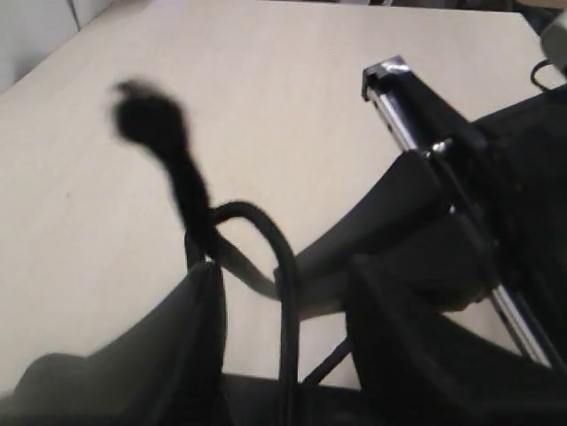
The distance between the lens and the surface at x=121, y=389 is 0.060 m.
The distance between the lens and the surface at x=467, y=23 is 0.735 m.
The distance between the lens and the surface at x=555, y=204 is 0.137 m.
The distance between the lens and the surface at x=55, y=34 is 0.656 m.
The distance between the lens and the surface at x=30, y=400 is 0.058 m.
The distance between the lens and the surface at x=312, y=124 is 0.502 m.
